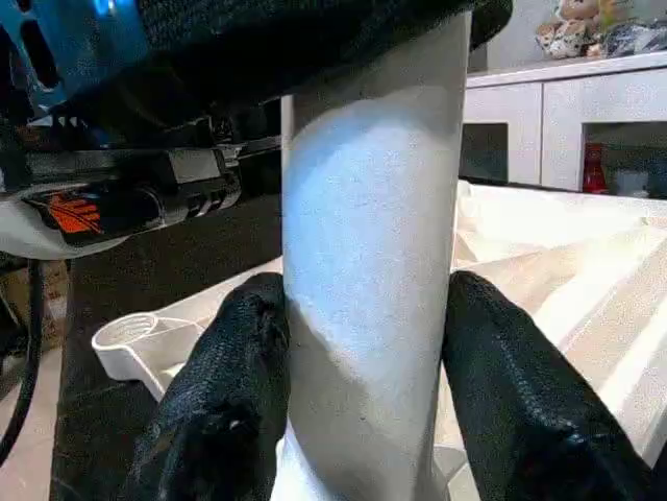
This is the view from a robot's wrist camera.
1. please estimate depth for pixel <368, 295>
3.4 inches
